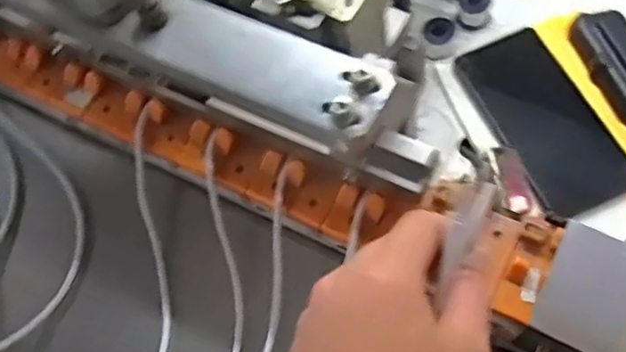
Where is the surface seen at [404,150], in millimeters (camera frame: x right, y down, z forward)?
(48, -13, 336)

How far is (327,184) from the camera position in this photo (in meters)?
0.380

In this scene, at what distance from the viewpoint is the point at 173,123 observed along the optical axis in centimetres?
41.3

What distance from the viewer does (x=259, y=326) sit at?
14.19 inches

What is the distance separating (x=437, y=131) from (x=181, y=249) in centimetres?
24.1

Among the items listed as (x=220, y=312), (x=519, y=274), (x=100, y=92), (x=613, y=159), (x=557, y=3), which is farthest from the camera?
(x=557, y=3)

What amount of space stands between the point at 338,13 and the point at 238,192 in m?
0.119

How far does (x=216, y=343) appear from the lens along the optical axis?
1.182ft

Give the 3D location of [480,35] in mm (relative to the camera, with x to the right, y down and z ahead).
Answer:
(149, -125, 569)

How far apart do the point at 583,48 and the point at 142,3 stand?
361 millimetres

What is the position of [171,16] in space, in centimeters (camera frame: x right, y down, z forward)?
(-7.3, -8.3, 34.9)

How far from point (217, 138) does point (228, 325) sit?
0.110 meters

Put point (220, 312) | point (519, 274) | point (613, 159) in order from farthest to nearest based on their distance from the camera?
1. point (613, 159)
2. point (220, 312)
3. point (519, 274)

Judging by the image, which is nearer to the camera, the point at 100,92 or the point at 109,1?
the point at 109,1

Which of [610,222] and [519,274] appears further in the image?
[610,222]

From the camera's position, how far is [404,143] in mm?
337

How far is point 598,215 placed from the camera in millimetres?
474

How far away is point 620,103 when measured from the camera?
19.81 inches

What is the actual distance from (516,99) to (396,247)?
0.304 metres

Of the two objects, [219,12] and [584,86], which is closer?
[219,12]

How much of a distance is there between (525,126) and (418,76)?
10.0 cm

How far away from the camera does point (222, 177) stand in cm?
39.1

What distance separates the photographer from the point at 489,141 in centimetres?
51.8
